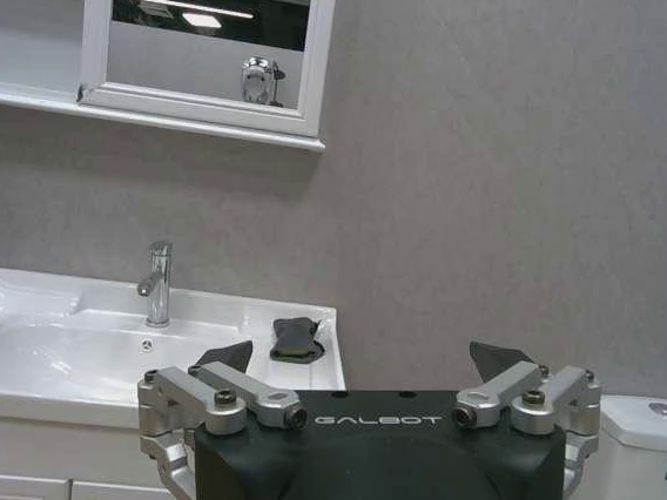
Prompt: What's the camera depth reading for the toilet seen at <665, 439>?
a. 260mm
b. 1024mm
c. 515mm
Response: b.

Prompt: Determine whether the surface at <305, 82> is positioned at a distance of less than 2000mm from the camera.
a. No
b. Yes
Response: b.

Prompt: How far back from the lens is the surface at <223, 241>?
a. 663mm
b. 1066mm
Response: b.

